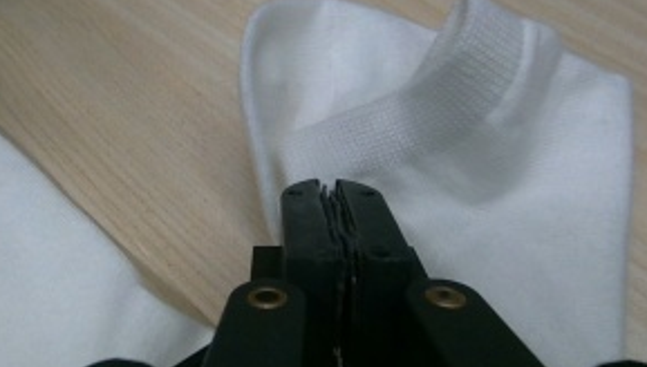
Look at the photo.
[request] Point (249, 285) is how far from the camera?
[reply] Somewhere near 71 mm.
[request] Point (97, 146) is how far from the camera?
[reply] Somewhere near 126 mm.
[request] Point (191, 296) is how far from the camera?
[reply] Somewhere near 111 mm.
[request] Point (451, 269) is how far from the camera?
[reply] Somewhere near 95 mm.
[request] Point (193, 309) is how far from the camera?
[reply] Somewhere near 109 mm.
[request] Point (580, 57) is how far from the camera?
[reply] Somewhere near 145 mm.
